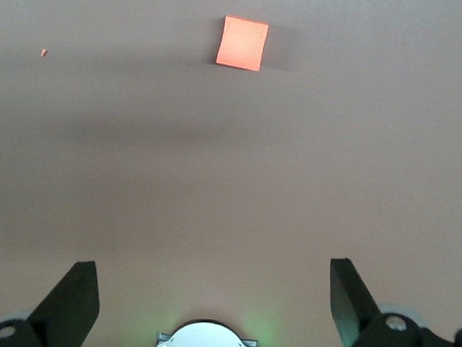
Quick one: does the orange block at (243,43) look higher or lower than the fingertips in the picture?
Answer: higher
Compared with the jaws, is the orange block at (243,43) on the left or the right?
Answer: right
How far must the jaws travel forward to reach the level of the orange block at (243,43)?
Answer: about 38.7 centimeters
